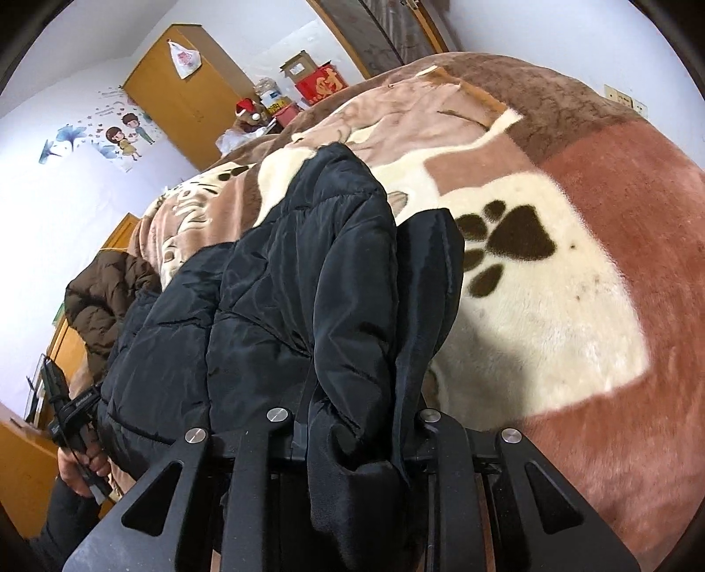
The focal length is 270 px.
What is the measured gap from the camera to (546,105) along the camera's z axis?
0.261 meters

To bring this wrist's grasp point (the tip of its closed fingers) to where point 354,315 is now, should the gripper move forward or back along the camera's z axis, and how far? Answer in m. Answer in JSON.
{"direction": "back", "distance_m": 0.039}

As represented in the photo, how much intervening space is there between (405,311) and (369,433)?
44 mm

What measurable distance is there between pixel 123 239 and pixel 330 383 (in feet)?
6.142

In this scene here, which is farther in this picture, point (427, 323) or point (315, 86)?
point (315, 86)

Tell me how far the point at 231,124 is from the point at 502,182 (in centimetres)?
238.4

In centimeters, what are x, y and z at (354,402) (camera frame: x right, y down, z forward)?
(0.1, 3.2, 7.8)

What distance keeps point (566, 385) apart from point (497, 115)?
1.396 feet

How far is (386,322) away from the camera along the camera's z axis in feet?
0.298

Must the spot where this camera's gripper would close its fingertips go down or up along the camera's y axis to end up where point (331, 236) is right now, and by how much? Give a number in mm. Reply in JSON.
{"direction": "up", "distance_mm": 64}

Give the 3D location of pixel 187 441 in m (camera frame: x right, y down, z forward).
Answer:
(-0.048, 0.043, 0.061)

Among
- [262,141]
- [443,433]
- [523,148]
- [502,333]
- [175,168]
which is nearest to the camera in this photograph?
[443,433]

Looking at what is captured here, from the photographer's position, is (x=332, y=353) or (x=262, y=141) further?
(x=262, y=141)

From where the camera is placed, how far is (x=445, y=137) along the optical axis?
409 millimetres

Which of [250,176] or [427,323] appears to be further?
[250,176]

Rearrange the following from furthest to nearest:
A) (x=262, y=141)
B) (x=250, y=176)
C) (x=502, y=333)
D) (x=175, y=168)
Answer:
(x=175, y=168) → (x=262, y=141) → (x=250, y=176) → (x=502, y=333)

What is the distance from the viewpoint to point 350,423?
0.252 ft

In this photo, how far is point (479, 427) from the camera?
0.607 ft

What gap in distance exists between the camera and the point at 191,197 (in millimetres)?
727

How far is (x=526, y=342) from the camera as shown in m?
0.190

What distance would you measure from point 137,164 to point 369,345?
2.487m

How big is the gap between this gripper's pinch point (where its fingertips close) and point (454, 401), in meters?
0.132

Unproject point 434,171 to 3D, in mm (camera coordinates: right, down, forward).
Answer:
(128, -191, 371)

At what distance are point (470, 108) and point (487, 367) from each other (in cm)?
48.6

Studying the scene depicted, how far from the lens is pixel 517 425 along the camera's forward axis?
16.4cm

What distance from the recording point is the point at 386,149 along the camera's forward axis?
0.496 m

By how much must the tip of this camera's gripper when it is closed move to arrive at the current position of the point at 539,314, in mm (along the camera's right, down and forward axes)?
(159, -20, 61)
